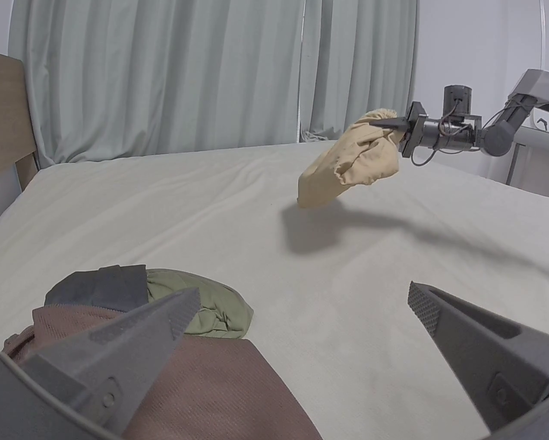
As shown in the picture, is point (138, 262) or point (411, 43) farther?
point (411, 43)

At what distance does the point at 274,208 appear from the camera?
56.1cm

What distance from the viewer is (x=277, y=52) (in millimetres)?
1036

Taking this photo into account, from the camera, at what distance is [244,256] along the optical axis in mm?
398

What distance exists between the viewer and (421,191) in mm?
673

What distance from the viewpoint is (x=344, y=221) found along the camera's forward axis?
504 millimetres

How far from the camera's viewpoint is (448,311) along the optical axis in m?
0.068

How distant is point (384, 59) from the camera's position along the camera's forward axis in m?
1.396

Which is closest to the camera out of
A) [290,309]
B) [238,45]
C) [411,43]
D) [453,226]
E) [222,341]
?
[222,341]

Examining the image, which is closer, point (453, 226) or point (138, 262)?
point (138, 262)

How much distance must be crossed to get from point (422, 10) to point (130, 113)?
255.7 centimetres

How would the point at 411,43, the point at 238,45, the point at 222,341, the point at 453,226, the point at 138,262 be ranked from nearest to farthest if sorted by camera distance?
the point at 222,341 → the point at 138,262 → the point at 453,226 → the point at 238,45 → the point at 411,43

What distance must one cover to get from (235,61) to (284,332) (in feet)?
3.907

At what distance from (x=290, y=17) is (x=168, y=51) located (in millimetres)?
715

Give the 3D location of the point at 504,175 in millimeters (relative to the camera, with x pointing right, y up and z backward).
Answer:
(2240, 324, -1487)

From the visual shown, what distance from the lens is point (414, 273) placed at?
1.153 ft

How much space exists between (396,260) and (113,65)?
1.236 metres

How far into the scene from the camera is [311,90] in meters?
1.269

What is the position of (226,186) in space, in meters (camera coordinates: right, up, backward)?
(-0.148, 0.101, -0.676)

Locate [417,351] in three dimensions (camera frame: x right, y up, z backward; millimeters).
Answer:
(170, -173, -232)

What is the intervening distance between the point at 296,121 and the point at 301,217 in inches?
40.42

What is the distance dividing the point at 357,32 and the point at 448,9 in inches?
42.41

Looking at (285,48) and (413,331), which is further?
(285,48)
